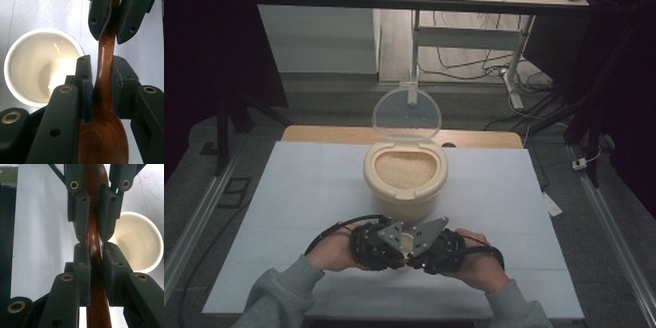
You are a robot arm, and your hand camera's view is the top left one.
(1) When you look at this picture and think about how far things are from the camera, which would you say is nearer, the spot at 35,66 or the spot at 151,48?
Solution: the spot at 35,66
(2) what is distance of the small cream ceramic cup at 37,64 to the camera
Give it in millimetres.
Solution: 151 millimeters
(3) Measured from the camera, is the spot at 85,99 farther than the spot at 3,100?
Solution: no
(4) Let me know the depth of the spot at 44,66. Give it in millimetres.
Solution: 163 millimeters
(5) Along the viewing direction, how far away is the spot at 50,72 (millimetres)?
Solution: 171 millimeters
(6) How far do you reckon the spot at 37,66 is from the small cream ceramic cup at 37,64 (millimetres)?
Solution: 3 millimeters
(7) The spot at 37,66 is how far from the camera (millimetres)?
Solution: 154 millimeters
